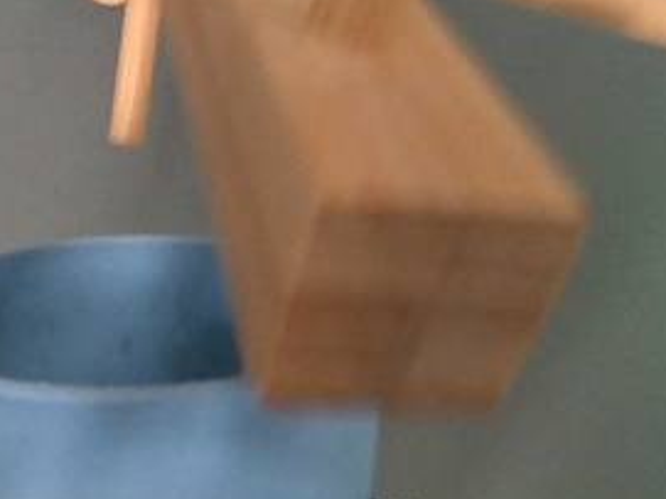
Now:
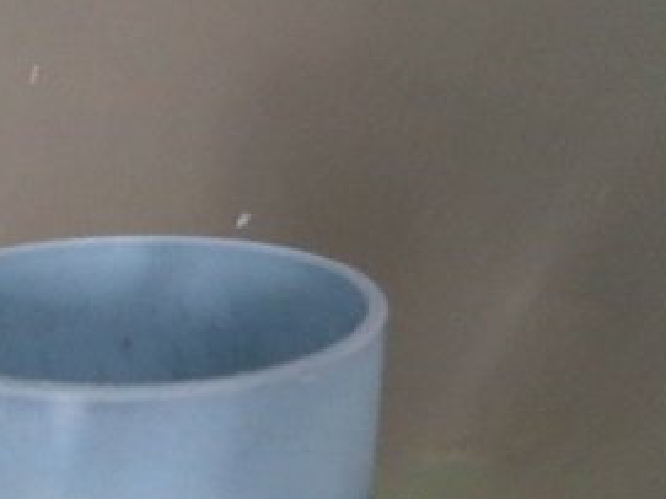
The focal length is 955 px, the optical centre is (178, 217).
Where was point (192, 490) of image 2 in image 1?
moved
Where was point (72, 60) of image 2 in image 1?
out of view
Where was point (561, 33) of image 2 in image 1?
hidden
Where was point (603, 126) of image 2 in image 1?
[382, 464]
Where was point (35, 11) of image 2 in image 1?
out of view
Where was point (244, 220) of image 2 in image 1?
out of view
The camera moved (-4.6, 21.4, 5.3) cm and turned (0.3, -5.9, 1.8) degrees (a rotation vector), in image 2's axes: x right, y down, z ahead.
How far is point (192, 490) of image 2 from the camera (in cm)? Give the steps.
Same point in image 1: it moved, so can't triangulate
Estimated depth: about 11.2 cm
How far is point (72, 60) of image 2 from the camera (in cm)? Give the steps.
Same point in image 1: out of view, so can't triangulate
Estimated depth: about 51.9 cm
